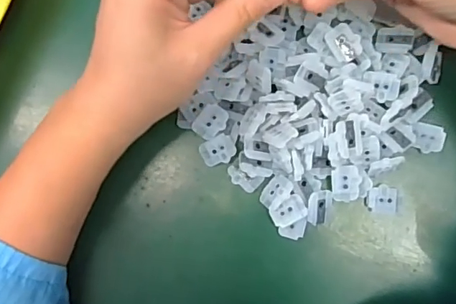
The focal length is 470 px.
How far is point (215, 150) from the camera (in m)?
0.29
